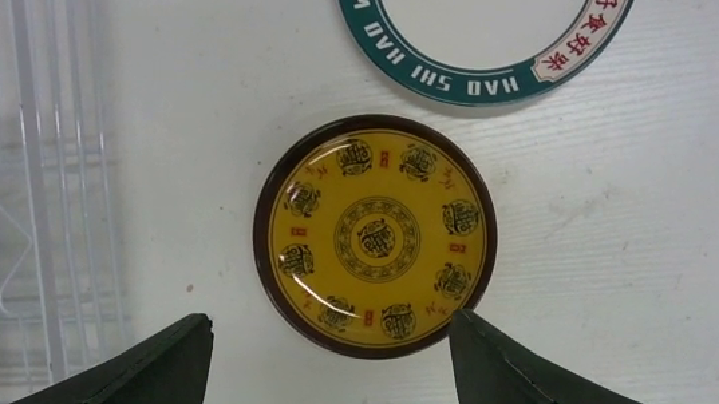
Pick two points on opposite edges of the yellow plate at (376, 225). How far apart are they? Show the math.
True size ≈ 15.1 cm
Opposite edges: (289, 321), (460, 149)
Size in pixels = sqrt((460 - 289)^2 + (321 - 149)^2) = 243 px
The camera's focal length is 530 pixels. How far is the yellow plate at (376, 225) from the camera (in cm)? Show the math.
Distance = focal length * true size / size in pixels = 530 * 15.1 / 243 = 32.9 cm
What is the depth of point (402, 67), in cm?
32.2
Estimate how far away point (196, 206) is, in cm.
36.0
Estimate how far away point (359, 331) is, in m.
0.340
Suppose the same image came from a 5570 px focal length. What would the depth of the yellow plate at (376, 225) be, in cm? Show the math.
Distance = focal length * true size / size in pixels = 5570 * 15.1 / 243 = 346.1 cm
